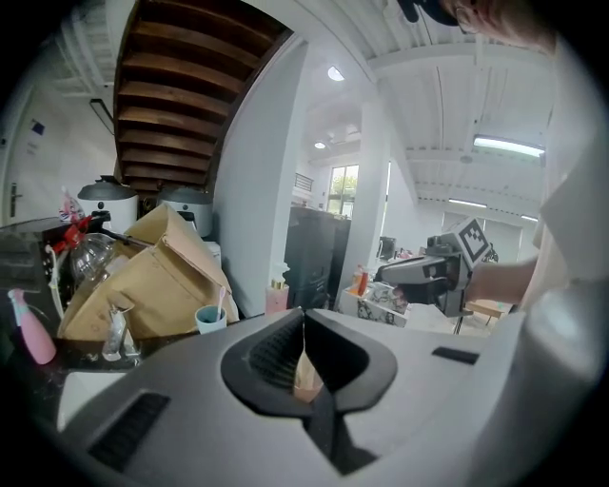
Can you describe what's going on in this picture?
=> A fisheye view from a gripper shows a cluttered dark counter with a box, a spray bottle and cookers, beneath a staircase in a bright white room, with another gripper held up on the right.
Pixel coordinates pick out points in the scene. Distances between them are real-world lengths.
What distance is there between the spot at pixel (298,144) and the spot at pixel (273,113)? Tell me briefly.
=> Around 38.5cm, point to point.
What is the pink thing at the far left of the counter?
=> A spray bottle
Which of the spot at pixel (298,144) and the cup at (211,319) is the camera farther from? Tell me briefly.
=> The more distant is the spot at pixel (298,144).
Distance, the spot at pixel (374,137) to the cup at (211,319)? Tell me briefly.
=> About 174.6cm.
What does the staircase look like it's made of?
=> Dark brown wood
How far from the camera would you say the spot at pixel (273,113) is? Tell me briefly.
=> It's roughly 79.8cm from the lens.
